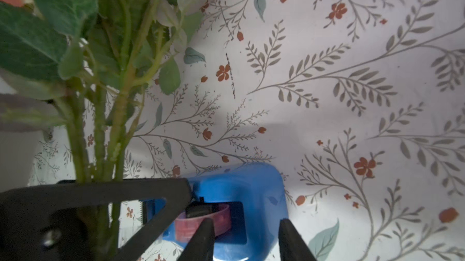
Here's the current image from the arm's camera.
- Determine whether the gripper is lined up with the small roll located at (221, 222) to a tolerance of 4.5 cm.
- Yes
